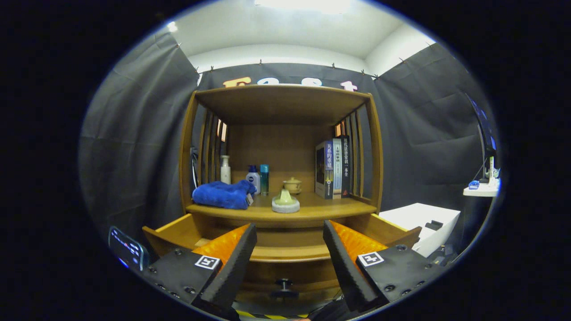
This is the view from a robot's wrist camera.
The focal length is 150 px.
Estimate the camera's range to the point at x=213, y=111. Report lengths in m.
Around 0.477 meters.
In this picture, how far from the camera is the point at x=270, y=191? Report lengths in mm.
That's 681 millimeters.
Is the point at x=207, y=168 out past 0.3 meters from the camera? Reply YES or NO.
YES
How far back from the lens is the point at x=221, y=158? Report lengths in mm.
Estimated at 590 millimeters.
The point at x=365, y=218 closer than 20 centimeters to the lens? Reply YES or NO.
NO
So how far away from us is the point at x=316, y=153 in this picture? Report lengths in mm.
The depth is 677 millimeters.
